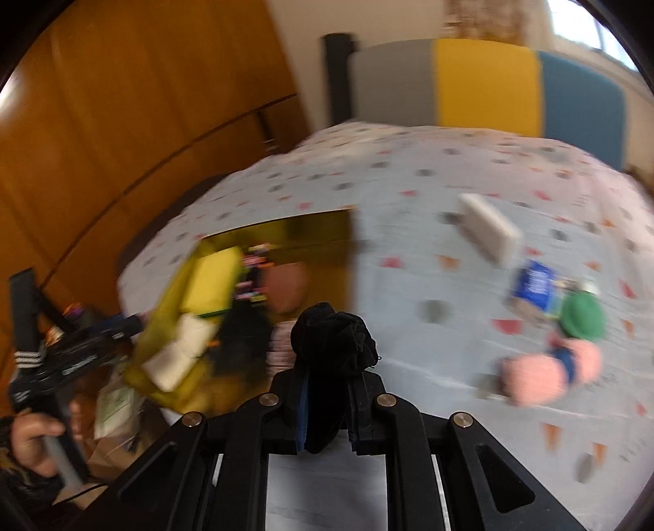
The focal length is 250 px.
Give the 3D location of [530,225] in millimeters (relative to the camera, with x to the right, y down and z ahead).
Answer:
(332, -96, 297)

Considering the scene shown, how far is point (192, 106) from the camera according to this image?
781 millimetres

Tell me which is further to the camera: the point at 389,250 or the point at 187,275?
the point at 187,275

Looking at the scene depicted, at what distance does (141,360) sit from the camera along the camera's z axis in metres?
0.261

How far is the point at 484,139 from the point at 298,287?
75.9cm

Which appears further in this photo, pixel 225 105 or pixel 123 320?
pixel 225 105

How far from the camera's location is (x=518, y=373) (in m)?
0.159

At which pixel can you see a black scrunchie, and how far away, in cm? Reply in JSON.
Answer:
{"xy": [333, 336], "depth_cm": 9.3}

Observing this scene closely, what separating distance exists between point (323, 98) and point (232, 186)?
0.992 metres

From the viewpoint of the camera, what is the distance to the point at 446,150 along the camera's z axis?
493 mm

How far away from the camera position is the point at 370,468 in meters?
0.168

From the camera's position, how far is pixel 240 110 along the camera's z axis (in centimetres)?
97.6

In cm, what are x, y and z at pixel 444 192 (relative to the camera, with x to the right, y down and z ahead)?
(21.7, -16.9, 40.0)

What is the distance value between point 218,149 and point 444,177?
101.4 centimetres

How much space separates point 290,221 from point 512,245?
299mm

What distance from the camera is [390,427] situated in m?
0.069

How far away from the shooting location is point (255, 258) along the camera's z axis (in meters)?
0.309

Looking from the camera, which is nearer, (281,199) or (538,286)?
(538,286)
